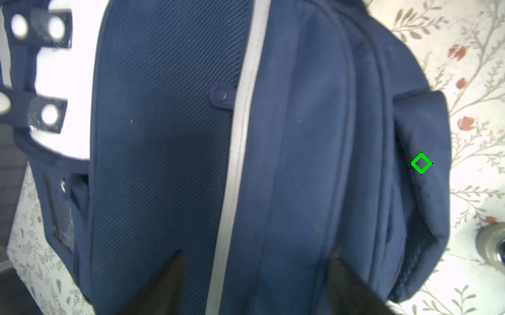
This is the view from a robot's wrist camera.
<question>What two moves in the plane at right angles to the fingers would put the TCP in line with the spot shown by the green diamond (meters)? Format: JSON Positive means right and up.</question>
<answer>{"right_m": 0.108, "up_m": 0.034}</answer>
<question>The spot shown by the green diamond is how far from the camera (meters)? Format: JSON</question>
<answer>{"answer_m": 0.111}</answer>
